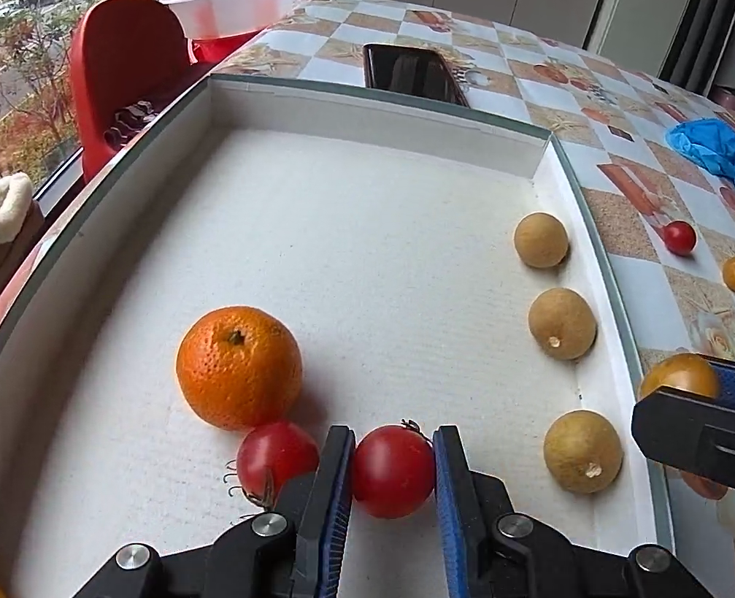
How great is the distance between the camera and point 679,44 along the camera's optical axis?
113.2 cm

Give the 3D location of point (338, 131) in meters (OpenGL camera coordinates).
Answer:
(-0.018, 0.100, -0.256)

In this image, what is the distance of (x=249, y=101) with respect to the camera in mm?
246

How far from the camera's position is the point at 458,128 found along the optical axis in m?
0.247

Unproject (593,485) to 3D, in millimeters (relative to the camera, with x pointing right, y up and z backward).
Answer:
(70, -58, -119)

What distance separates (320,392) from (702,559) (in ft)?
0.536

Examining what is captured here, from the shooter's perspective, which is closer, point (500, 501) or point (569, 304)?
point (500, 501)

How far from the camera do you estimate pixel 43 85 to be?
1.465 metres

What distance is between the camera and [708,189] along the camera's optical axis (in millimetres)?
316

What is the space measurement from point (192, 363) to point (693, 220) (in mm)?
341

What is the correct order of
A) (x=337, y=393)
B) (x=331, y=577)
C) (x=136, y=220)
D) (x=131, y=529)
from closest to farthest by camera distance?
1. (x=331, y=577)
2. (x=131, y=529)
3. (x=337, y=393)
4. (x=136, y=220)

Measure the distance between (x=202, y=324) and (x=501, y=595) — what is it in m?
0.102

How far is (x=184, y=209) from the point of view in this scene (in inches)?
7.97

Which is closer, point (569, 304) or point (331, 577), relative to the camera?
point (331, 577)

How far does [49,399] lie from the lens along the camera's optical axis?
13.1 centimetres

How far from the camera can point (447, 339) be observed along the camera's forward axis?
169mm

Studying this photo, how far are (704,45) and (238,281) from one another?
5.870 feet
